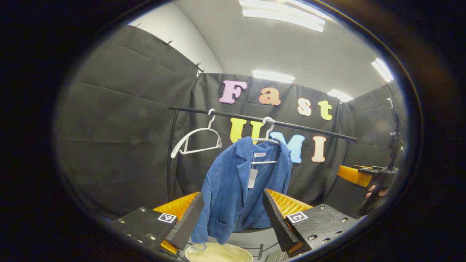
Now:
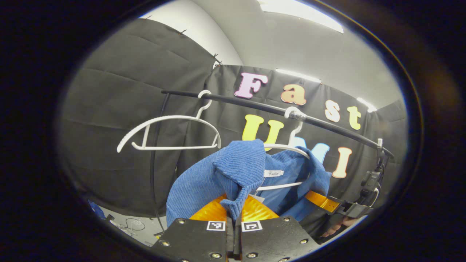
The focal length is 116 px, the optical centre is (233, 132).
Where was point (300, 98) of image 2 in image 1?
[276, 99]
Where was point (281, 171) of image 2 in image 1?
[264, 153]
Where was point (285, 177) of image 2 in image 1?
[268, 157]
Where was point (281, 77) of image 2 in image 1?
[258, 82]
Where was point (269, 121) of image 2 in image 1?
[251, 122]
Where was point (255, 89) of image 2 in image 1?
[237, 95]
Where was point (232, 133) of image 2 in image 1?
[221, 134]
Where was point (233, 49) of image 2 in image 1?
[211, 54]
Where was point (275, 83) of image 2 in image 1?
[253, 88]
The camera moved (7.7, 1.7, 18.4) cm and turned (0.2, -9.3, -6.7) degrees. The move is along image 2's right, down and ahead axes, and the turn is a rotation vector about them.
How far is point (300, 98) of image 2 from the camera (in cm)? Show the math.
In image 1: (276, 99)
Lens distortion: too large to triangulate
Depth ≈ 90.4 cm
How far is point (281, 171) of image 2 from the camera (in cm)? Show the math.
In image 1: (264, 153)
Lens distortion: too large to triangulate
Depth ≈ 22.6 cm
